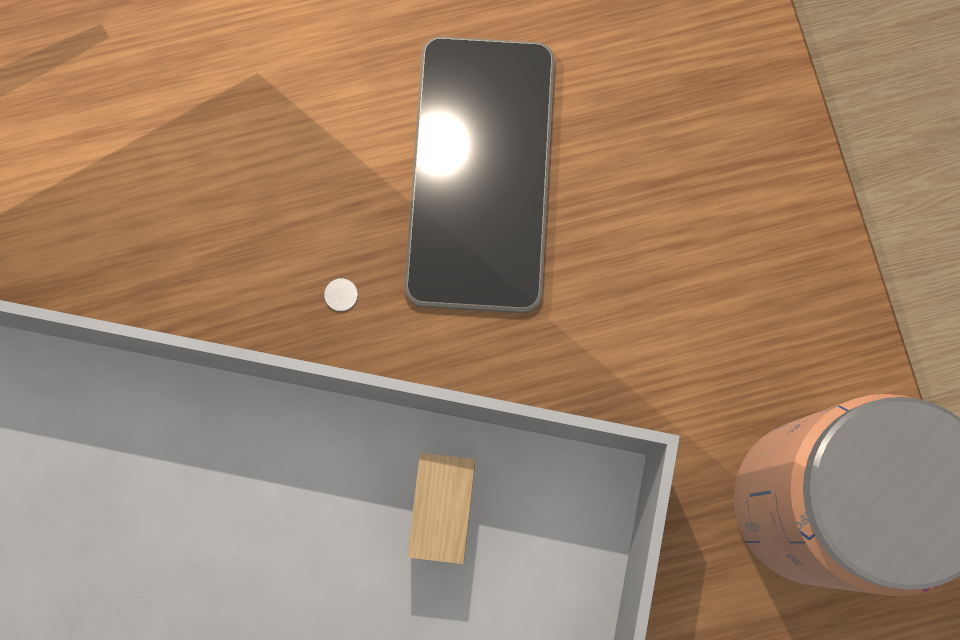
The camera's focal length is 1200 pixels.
- camera to the phone near (480, 175) longer than camera to the jar near (857, 497)? Write 1 for yes and 0 for no.
- 1
- What is the distance between the camera and the coin near (341, 294)? Tell me briefly.
- Looks like 653 mm.
- Measure the straight-line distance from the phone near (480, 175) to the jar near (857, 497). Tell me briefly.
- About 272 mm.
- Depth of the block near (441, 508) from the viewer? Tell me briefly.
- 597 mm or so.
